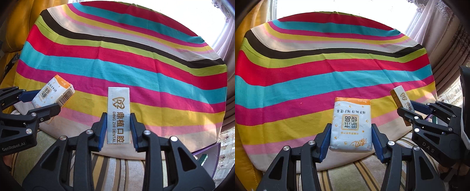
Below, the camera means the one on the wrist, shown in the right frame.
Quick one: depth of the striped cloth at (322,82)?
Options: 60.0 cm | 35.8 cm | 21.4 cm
21.4 cm
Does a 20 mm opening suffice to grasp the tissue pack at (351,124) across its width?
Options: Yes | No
No
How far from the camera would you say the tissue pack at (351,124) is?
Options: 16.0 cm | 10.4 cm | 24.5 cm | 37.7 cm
10.4 cm
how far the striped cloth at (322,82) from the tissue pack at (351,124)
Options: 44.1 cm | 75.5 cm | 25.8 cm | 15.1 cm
15.1 cm
